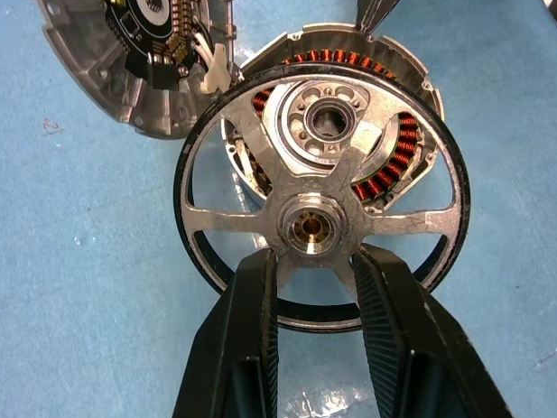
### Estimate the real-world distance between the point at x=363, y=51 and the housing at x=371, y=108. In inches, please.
Looks like 3.1 in.

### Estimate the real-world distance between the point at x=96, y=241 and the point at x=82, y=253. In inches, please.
Looks like 0.3 in.

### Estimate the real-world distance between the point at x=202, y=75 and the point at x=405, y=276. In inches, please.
Looks like 4.1 in.

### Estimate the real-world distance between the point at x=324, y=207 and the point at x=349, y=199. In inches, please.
Looks like 0.3 in.

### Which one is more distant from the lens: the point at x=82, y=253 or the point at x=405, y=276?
I think the point at x=82, y=253.

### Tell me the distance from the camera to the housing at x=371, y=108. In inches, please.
3.4 in from the camera.

